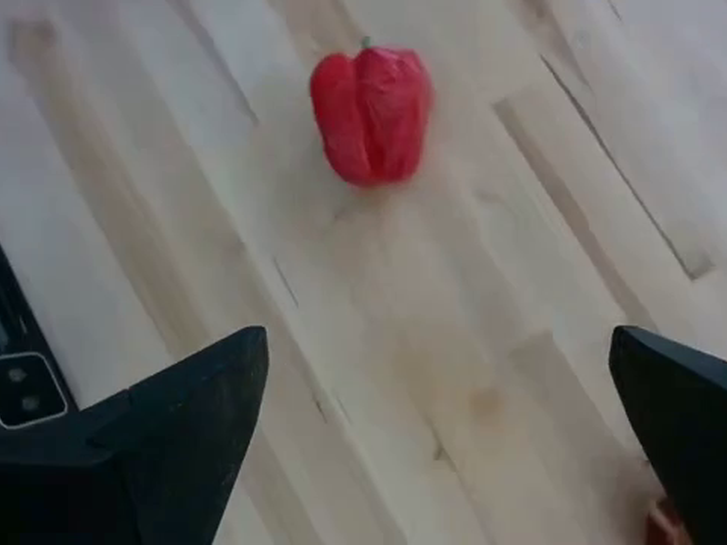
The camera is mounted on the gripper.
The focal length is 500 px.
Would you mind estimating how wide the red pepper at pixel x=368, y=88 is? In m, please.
About 0.062 m, judging by the image.

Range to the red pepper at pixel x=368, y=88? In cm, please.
Roughly 25.5 cm.

